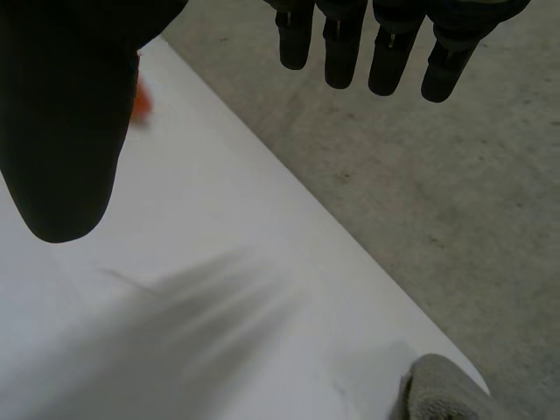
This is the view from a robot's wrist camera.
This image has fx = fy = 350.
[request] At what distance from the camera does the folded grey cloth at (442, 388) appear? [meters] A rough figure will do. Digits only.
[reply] 0.30
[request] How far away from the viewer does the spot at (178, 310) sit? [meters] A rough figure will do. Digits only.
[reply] 0.26
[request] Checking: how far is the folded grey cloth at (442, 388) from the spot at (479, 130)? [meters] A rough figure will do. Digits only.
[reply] 0.45
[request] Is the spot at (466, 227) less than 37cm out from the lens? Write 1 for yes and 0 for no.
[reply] 0
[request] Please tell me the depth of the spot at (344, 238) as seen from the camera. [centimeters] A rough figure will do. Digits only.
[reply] 65
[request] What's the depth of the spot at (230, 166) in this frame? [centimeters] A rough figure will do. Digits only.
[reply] 53
